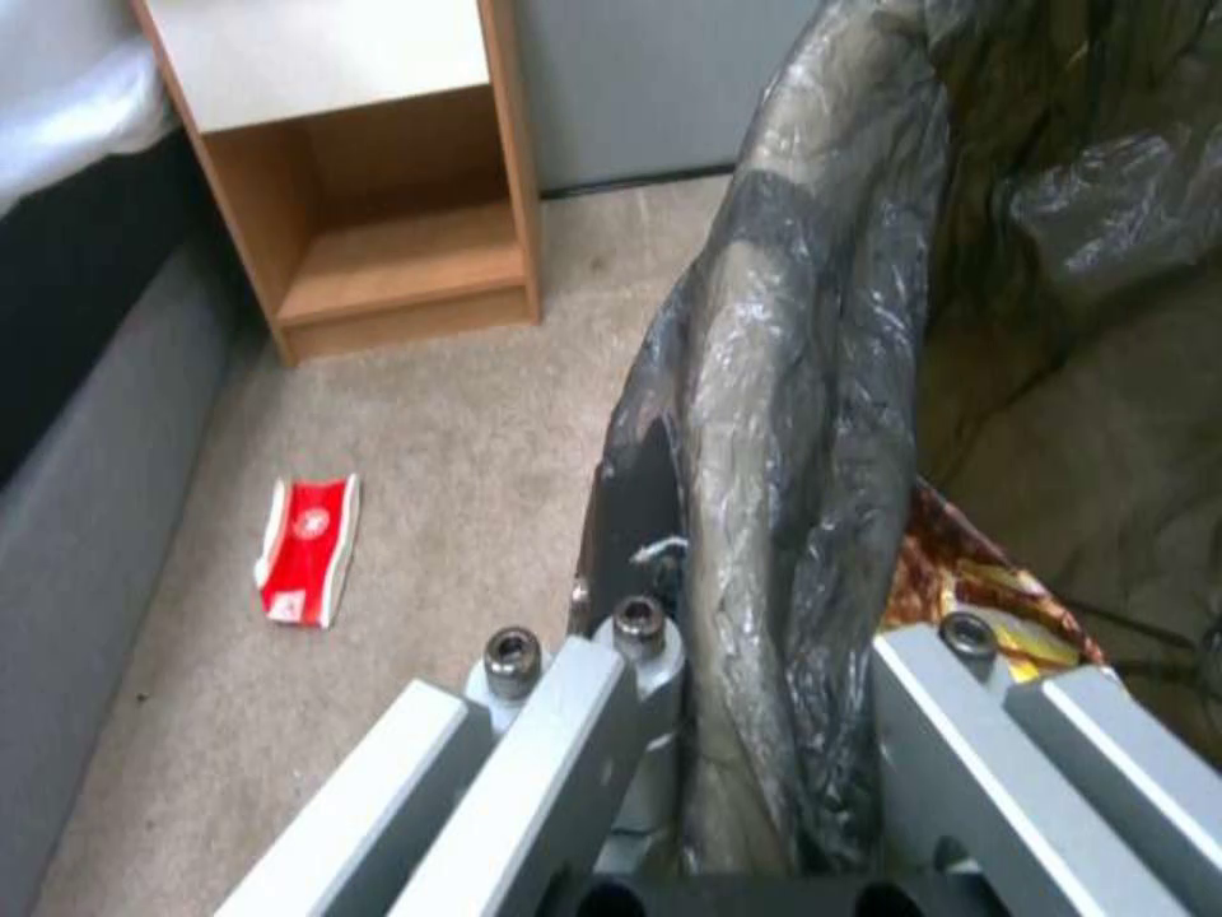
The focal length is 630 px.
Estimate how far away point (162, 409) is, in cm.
75.8
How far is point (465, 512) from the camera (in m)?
0.74
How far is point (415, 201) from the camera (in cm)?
106.5
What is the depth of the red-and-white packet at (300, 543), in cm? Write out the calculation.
Actual size ≈ 10.5 cm
Edge pixels: (265, 535), (350, 556)
Size in pixels = √((350 − 265)² + (556 − 535)²) = 88 px
Depth = focal length × actual size ÷ size in pixels = 630 × 10.5 ÷ 88 = 75.2 cm
